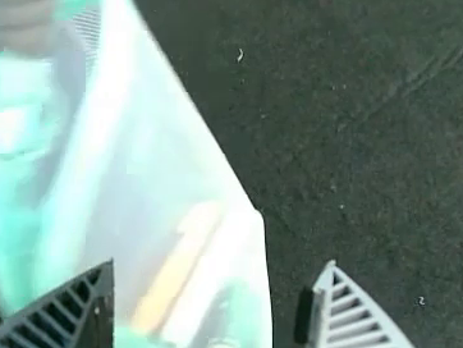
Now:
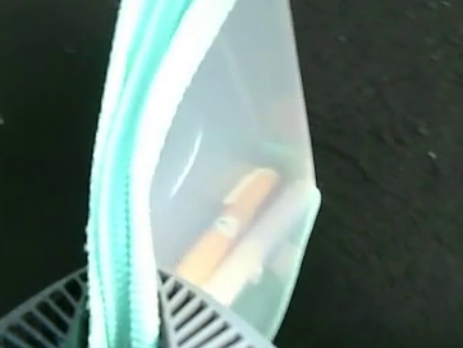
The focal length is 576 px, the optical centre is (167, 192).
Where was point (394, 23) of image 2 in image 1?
[304, 103]
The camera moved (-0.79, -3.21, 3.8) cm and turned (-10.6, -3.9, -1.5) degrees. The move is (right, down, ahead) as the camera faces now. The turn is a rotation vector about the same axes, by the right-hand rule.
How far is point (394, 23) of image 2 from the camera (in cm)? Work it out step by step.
In image 1: (304, 103)
Lens distortion: small
Corrected for the turn = (304, 103) rotated by (10.6, 3.9, 1.5) degrees = (358, -9)
Shift in x = 358 − 394 = -36 px
Pixels from centre = 358 − 167 = 191 px
Depth = (focal length × move right − pixels from centre × move ahead) / shift = (576 × (-0.79) − 191 × 3.8) / (-36) = (-455.04 − 725.8) / (-36) = -1180.84 / (-36) = 32.8 cm
